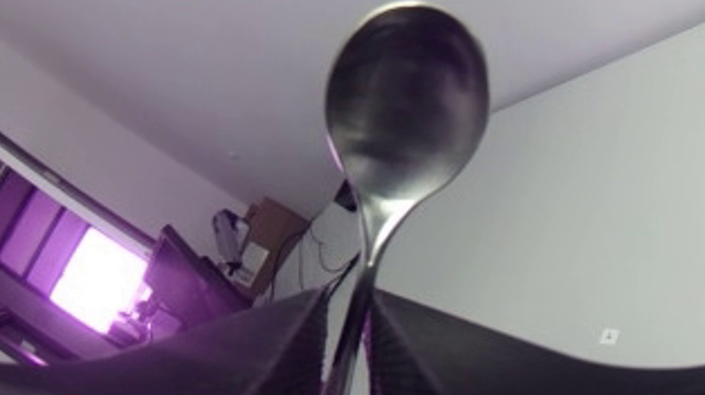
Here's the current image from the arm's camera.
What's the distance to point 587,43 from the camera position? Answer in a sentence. The camera is 62 cm from point 587,43.
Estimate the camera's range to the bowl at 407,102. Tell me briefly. Around 11 cm.
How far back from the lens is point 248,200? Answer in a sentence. The camera is 271 cm from point 248,200.
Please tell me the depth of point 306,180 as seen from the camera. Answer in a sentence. The depth is 186 cm.
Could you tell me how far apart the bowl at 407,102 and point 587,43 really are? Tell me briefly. Best guess: 63 cm.
